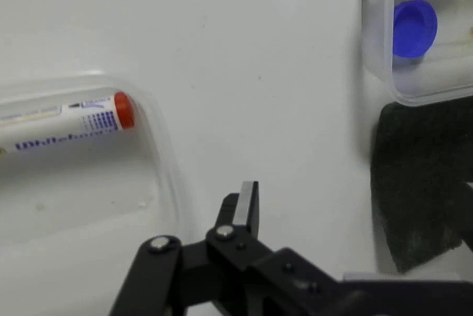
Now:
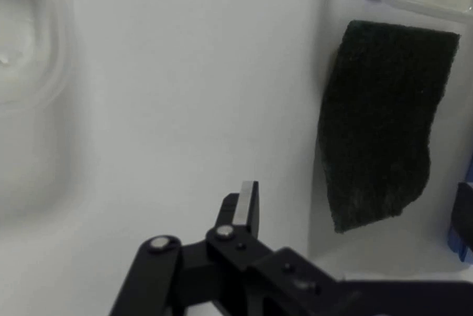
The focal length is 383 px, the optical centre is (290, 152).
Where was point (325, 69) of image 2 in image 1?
[369, 143]
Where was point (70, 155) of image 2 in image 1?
hidden
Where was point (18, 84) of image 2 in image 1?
[152, 216]
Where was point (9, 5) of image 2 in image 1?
[140, 171]
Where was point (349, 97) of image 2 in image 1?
[394, 159]
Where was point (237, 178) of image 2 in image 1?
[309, 240]
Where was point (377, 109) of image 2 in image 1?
[424, 161]
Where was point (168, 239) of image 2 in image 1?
on the gripper
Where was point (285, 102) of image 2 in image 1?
[339, 177]
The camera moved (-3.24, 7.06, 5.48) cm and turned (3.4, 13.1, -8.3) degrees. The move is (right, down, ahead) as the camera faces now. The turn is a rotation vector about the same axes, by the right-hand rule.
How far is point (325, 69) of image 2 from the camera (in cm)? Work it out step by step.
Same point in image 1: (369, 143)
Lens distortion: small
With the camera's turn undone = (369, 143) rotated by (-3.4, -13.1, 8.3) degrees = (279, 171)
Disparity in y = 171 - 69 = 102 px
Pixels from centre = 171 - 152 = 19 px
Depth = (focal length · move down - pixels from centre · move ahead) / disparity = (383 · 7.06 - 19 · 5.48) / 102 = (2703.98 - 104.12) / 102 = 2599.86 / 102 = 25.5 cm
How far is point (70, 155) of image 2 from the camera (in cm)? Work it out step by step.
Same point in image 1: hidden, so can't triangulate
Depth ≈ 19.5 cm
